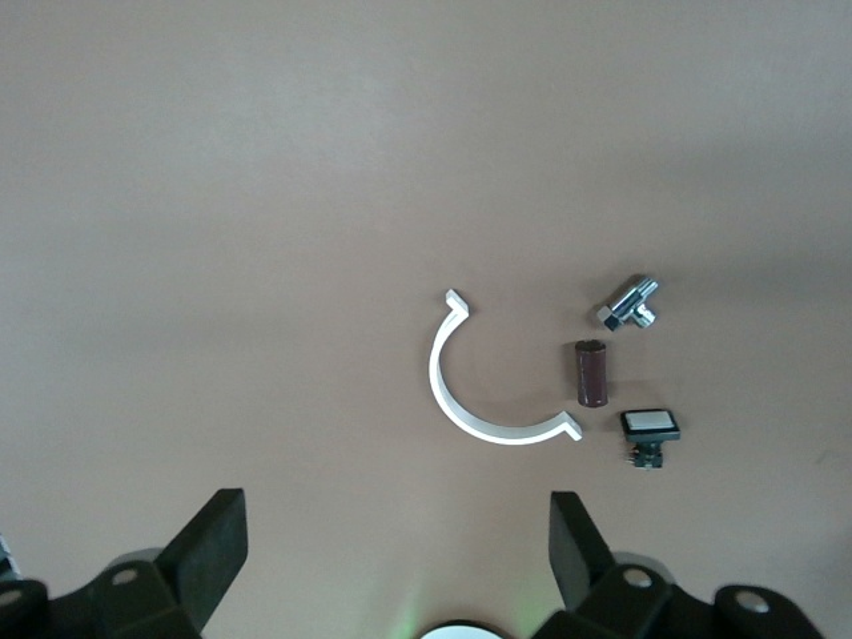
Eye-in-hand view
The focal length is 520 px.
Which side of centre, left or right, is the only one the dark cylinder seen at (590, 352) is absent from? left
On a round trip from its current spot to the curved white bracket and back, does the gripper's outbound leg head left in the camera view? no
